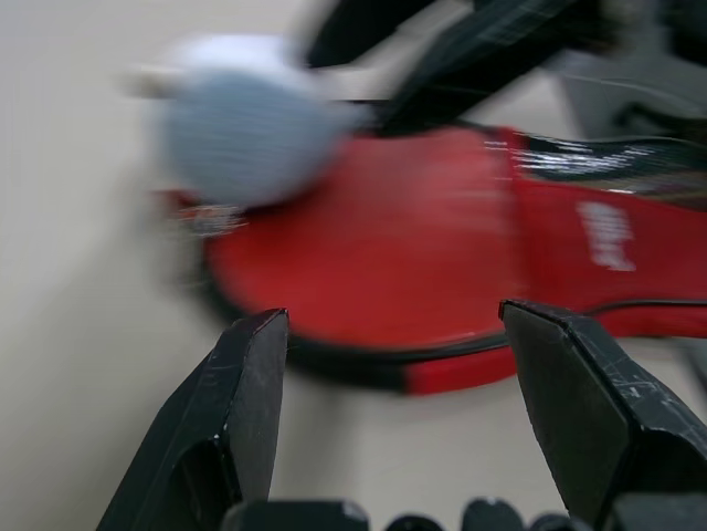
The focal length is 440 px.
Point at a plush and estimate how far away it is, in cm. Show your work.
Pixel: (243, 123)
Edges: (177, 178), (294, 51)
Apparent size = √((294 − 177)² + (178 − 51)²) = 173 px
Actual size ≈ 6.6 cm
Distance = focal length × actual size / apparent size = 440 × 6.6 / 173 = 16.8 cm
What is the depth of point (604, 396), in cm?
6.4
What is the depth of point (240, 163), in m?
0.166
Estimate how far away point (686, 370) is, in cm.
17.1
